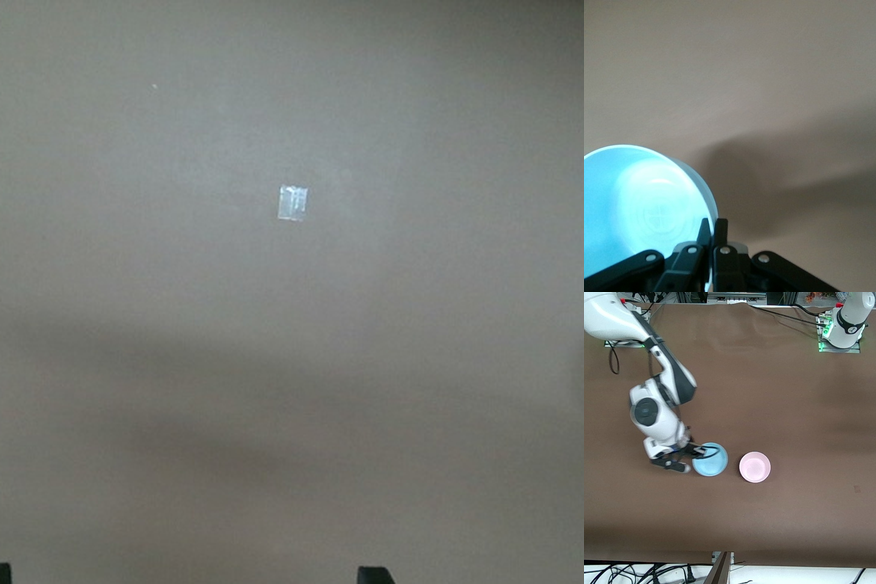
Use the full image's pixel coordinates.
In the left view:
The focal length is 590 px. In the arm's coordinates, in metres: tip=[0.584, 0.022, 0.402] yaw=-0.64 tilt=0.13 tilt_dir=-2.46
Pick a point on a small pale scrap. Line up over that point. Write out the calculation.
Small pale scrap: at (292, 204)
Spot straight below the gripper: (226, 328)
Error right in the picture ≈ 0.063 m
Error up in the picture ≈ 0.115 m
Picture right, in the arm's axes = (cos(yaw), sin(yaw)) = (cos(-0.64), sin(-0.64)) = (0.802, -0.597)
Picture up, in the arm's axes = (-sin(yaw), cos(yaw)) = (0.597, 0.802)
Move = error right * picture right + error up * picture up = 0.063 * (0.802, -0.597) + 0.115 * (0.597, 0.802) = (0.119, 0.055) m
Goal = tip + move = (0.584, 0.022) + (0.119, 0.055) = (0.703, 0.077) m
Length of the move = sqrt(0.119^2 + 0.055^2) = 0.131 m
Lined up already (within 0.02 m)? 0.131 >= 0.02, so no
